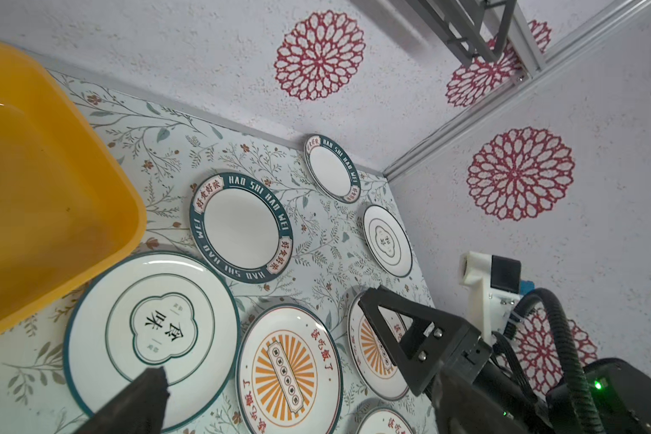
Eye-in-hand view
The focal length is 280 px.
Q1. Suppose a fan blew on the teal-rimmed plate at (155,314) from the side that faces the centre of the picture. Which way would it get pushed, left or right?
A1. left

Q2. To bring the teal-rimmed plate at (155,314) to the middle of the view, should the image content be dragged right or left?
A2. right

